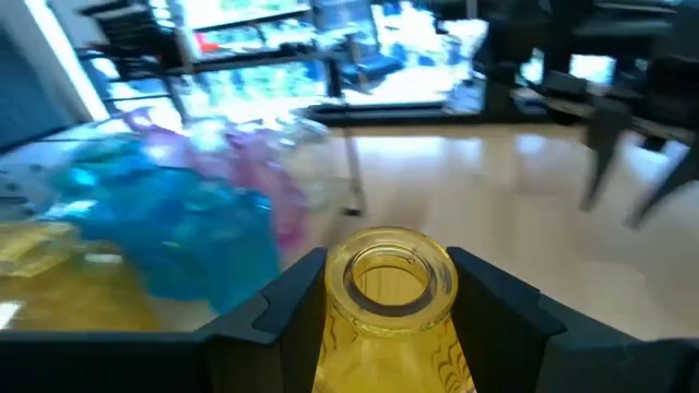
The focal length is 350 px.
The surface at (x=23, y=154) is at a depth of 3.25m.
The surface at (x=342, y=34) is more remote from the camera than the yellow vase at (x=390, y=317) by 2.05m.
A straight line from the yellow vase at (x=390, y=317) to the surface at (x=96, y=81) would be 4.54m long.
